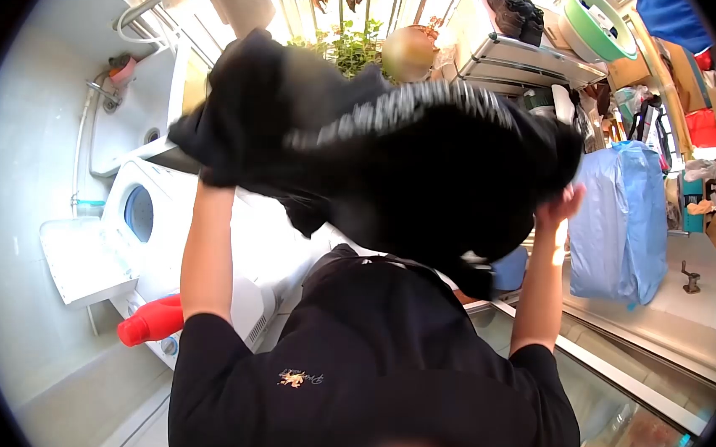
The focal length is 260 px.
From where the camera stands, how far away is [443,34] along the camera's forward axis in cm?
89.2

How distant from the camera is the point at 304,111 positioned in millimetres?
243

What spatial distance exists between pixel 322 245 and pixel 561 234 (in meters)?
1.316

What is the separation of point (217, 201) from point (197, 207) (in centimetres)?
3.6

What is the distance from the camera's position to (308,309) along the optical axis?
36.8 centimetres

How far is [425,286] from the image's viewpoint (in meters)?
0.414

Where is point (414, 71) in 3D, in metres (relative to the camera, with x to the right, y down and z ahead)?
(0.274, -0.753, 1.101)

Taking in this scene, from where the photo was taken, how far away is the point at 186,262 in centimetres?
33.2

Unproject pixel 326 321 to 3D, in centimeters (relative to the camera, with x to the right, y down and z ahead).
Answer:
(-4.0, 12.5, 31.2)

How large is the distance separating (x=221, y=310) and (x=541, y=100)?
55.22 inches

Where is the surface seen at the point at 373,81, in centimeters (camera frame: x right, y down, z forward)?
(1.7, -15.8, 25.6)

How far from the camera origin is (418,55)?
1036 mm

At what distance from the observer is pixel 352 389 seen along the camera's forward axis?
0.199 m

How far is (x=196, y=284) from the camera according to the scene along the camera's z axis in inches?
12.99

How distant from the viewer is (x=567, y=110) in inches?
30.37

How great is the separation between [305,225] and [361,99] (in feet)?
1.517
